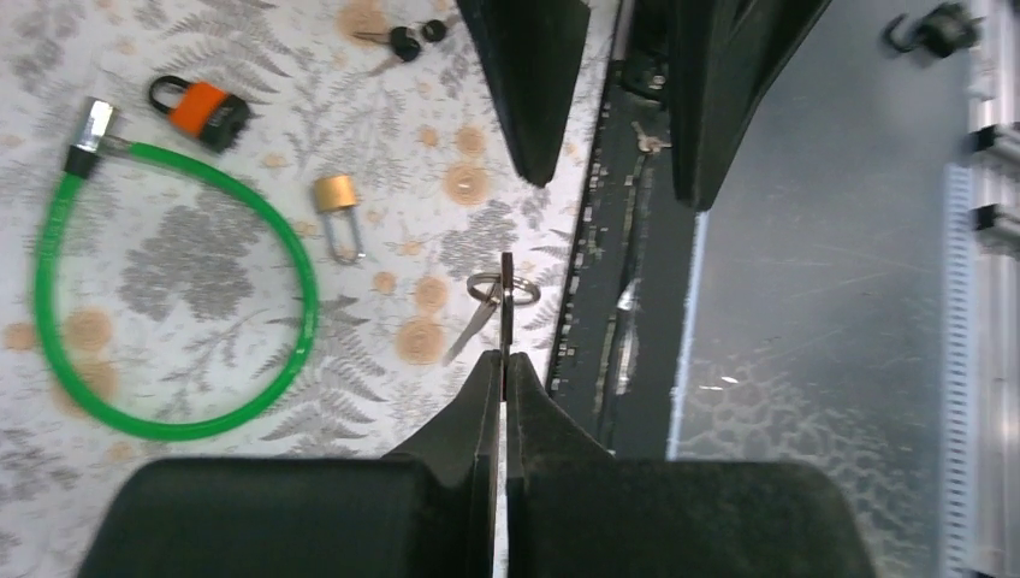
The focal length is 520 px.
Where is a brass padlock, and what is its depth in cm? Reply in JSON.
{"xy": [334, 187], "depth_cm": 42.2}
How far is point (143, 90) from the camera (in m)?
0.41
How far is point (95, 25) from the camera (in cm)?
40.6
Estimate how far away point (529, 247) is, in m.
0.47
